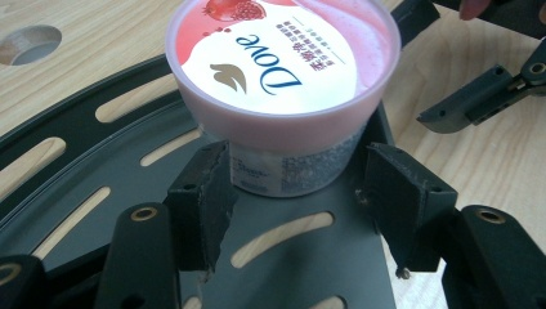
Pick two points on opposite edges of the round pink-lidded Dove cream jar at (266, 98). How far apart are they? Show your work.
Actual span ≈ 7.6 cm
Opposite edges: (183, 98), (380, 98)
Span in the image = 380 − 183 = 197 px
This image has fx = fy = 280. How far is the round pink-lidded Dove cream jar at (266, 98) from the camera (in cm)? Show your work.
Distance = focal length × actual span ÷ span in the image = 280 × 7.6 ÷ 197 = 10.8 cm
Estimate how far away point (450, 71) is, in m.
0.207
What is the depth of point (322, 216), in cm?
14.9
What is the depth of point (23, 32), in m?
0.235
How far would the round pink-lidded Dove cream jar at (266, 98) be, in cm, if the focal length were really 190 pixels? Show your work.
Distance = focal length × actual span ÷ span in the image = 190 × 7.6 ÷ 197 = 7.3 cm
